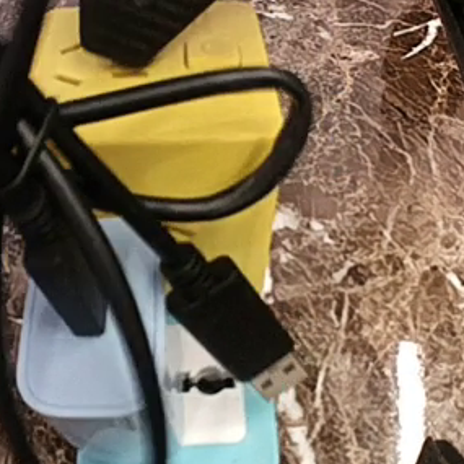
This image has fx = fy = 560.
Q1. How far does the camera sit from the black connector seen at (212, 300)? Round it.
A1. Roughly 4 inches.

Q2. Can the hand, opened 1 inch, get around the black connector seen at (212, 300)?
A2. yes

